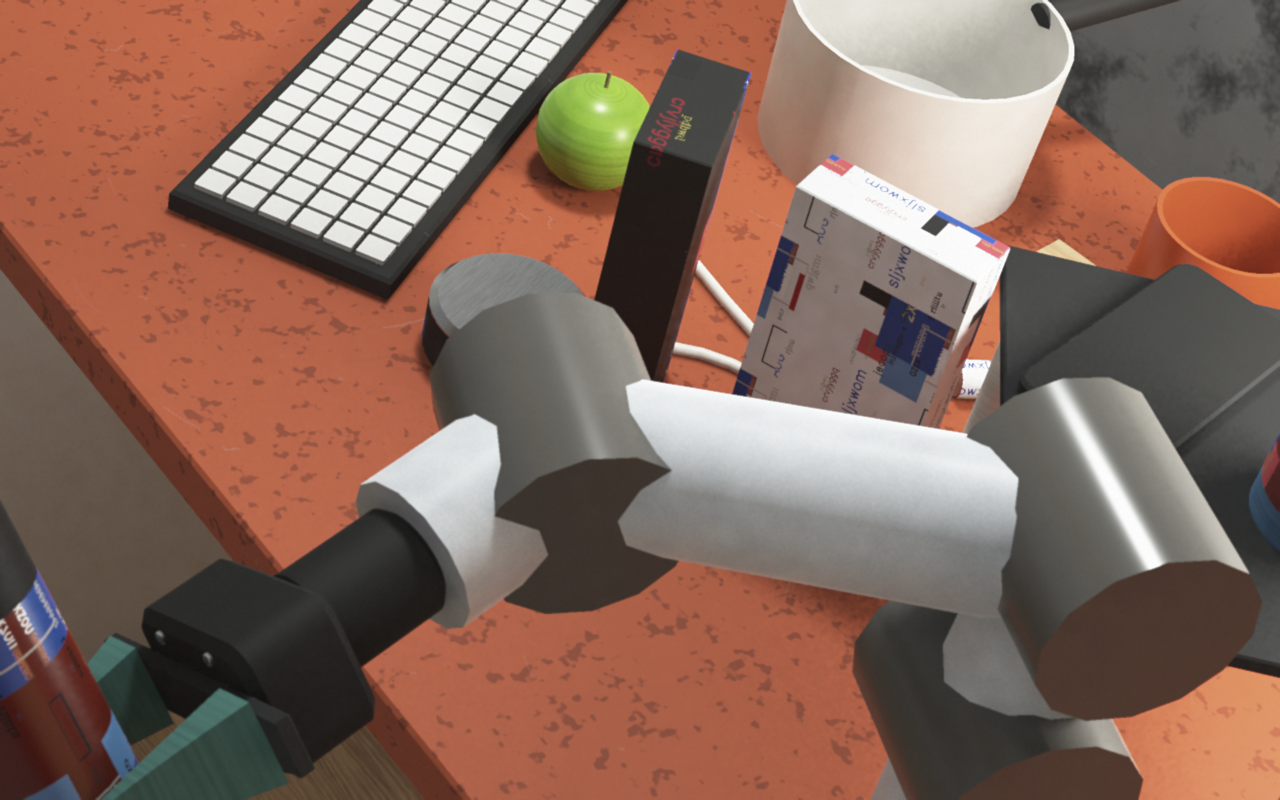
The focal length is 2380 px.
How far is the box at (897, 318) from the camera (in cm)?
109.6
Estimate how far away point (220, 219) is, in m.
1.249
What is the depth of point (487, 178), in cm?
133.8
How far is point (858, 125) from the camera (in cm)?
134.4
